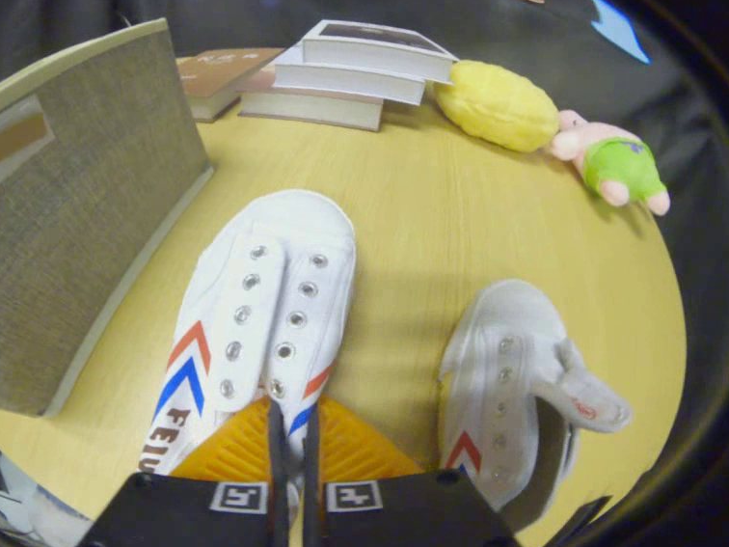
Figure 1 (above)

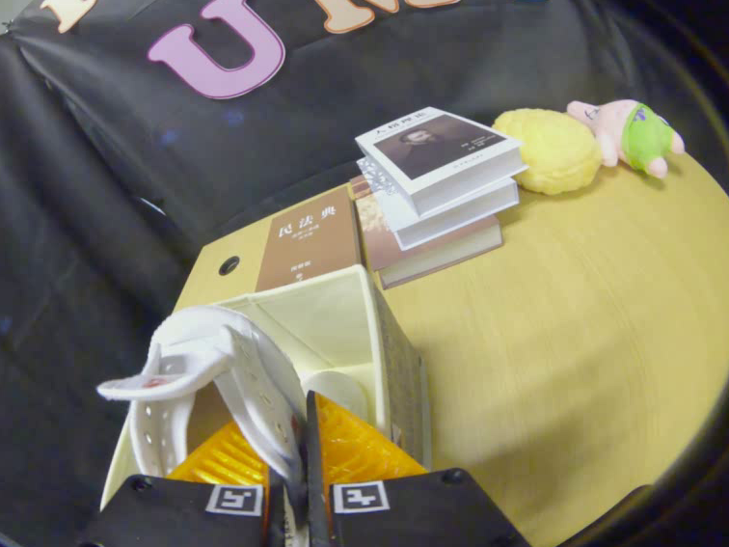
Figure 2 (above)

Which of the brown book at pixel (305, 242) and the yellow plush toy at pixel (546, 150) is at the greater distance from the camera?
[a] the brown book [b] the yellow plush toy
[a]
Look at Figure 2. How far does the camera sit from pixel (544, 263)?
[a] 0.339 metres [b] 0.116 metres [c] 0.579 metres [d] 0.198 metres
[a]
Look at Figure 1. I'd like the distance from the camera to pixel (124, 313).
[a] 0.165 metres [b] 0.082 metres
[a]
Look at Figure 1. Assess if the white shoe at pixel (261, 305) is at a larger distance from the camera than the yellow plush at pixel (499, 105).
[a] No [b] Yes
[a]
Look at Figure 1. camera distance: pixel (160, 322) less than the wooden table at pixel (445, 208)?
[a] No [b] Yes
[b]
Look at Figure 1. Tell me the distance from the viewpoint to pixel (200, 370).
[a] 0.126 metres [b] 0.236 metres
[a]
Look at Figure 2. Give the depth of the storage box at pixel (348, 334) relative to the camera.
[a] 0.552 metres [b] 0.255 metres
[b]
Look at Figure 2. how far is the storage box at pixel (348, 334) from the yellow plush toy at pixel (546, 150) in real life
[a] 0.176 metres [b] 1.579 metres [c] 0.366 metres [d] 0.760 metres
[c]
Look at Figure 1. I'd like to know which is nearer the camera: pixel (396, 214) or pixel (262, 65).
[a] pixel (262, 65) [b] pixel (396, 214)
[b]
